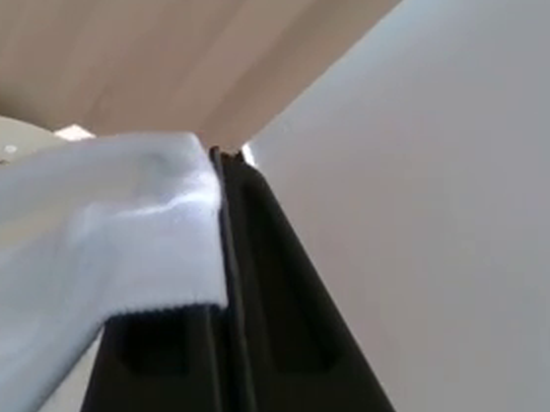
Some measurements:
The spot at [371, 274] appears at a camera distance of 110.1 cm.
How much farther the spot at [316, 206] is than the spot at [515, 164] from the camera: 29.5 cm.
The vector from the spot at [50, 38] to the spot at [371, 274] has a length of 63.0 cm.
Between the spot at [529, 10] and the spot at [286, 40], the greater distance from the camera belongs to the spot at [286, 40].
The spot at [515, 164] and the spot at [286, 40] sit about 38.3 cm from each other.
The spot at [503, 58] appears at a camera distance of 92.1 cm.
